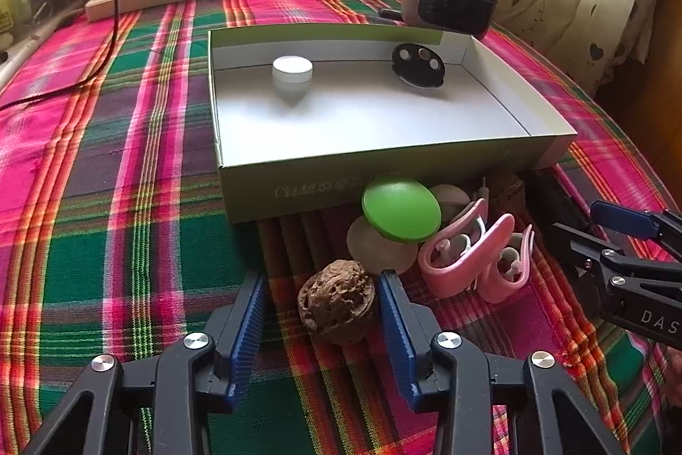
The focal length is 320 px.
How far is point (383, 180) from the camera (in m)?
0.132
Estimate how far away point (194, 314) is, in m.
0.116
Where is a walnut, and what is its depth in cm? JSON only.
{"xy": [336, 302], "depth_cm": 10.1}
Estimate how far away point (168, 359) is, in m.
0.067
